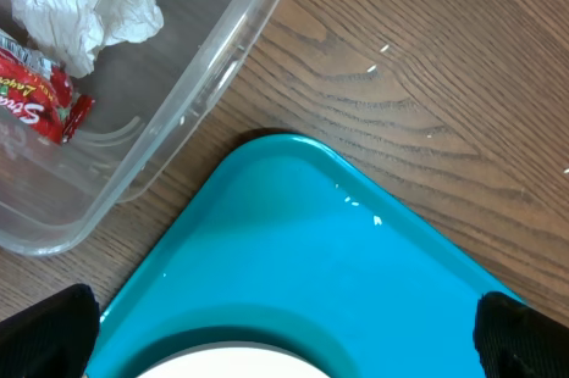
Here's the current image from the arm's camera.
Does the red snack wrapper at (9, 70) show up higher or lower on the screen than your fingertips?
higher
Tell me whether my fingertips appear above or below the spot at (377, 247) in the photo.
below
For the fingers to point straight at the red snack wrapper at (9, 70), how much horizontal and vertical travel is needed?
left 13.5 cm, up 3.1 cm
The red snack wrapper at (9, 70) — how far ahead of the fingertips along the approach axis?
12.1 cm
